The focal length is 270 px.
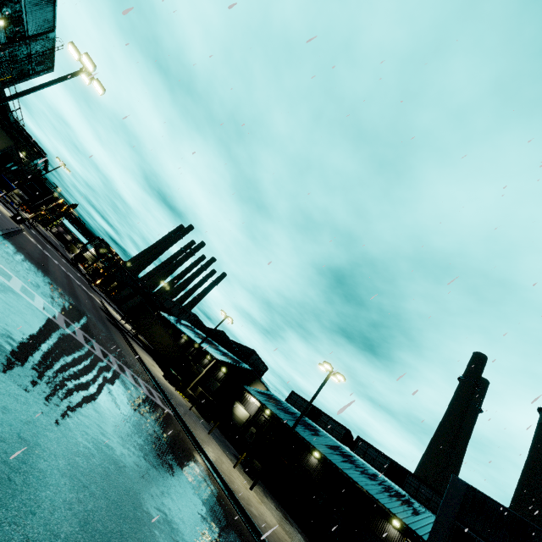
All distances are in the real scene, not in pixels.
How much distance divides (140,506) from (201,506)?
4190 millimetres

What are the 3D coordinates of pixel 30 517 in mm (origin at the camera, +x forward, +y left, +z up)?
(4188, 3723, -3801)

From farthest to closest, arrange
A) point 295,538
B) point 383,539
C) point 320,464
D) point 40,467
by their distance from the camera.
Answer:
point 320,464 → point 383,539 → point 295,538 → point 40,467

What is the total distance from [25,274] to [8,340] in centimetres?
1220

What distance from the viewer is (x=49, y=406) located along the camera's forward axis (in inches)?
281

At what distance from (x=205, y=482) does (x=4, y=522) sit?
10.9 m

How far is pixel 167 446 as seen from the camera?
1236 cm

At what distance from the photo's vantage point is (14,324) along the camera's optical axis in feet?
31.6

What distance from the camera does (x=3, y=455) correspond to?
15.5 ft

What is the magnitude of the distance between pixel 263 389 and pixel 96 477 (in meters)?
36.4

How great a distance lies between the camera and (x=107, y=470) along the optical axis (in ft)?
22.8

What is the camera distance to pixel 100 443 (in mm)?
7742

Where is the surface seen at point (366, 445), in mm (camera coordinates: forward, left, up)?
(33125, -11646, -21376)

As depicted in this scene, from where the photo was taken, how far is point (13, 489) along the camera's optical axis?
434 cm

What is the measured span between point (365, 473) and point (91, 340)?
27.1m

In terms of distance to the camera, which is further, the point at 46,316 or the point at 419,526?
the point at 419,526

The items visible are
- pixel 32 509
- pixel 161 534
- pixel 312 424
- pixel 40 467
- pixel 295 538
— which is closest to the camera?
pixel 32 509

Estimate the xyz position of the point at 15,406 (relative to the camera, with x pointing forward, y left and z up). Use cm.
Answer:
(605, 570, -302)

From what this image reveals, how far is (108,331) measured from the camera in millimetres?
26688

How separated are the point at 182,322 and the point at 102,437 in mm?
46832

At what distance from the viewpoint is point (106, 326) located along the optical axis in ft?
92.4

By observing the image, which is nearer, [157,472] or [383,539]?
[157,472]

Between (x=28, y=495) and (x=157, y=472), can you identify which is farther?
(x=157, y=472)
